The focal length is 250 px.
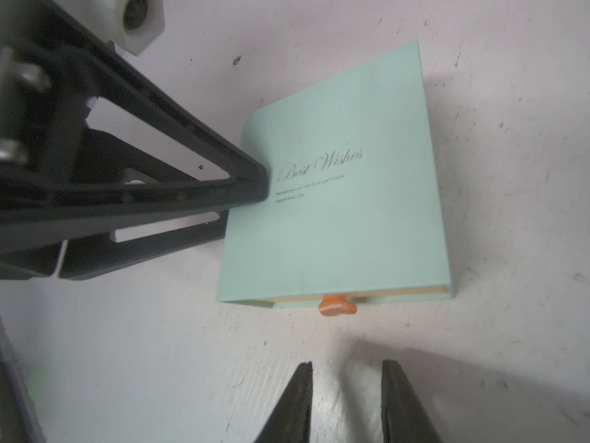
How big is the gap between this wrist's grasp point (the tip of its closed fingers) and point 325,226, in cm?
5.1

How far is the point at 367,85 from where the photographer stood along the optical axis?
0.11 metres

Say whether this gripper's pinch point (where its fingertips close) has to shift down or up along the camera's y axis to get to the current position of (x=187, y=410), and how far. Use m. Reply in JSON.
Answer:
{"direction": "down", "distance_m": 0.044}

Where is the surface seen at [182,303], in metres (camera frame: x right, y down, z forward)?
(-0.072, 0.050, 0.170)

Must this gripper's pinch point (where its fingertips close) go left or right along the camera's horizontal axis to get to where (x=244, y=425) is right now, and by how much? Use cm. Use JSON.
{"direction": "left", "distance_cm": 3.8}

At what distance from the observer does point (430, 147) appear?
84 mm

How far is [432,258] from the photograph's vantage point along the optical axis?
72 millimetres

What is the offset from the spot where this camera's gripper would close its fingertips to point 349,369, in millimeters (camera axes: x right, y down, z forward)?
(8, 6, 9)

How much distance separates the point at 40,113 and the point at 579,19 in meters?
0.21

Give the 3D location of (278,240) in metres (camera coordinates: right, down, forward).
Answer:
(-0.006, 0.008, 0.109)

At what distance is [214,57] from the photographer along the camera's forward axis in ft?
0.85

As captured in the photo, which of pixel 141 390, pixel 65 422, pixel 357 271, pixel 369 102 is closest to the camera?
pixel 357 271

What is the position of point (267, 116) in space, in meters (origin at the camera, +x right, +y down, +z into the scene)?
(-0.014, -0.054, 0.140)

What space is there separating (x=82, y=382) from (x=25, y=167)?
0.19 m

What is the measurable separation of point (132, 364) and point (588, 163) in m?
0.26

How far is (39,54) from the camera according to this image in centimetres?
8.1

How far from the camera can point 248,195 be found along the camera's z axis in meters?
0.12

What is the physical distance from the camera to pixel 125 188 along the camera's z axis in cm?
8.9

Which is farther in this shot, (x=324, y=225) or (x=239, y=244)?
(x=239, y=244)

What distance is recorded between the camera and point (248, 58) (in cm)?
22.4

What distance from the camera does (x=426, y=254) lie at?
0.07 meters

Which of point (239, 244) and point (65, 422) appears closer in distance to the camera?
point (239, 244)

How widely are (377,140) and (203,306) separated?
0.13 m

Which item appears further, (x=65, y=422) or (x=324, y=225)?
(x=65, y=422)

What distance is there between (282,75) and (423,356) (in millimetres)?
190

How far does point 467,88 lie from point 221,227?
0.14 m

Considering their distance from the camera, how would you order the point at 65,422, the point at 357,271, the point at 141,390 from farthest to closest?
1. the point at 65,422
2. the point at 141,390
3. the point at 357,271
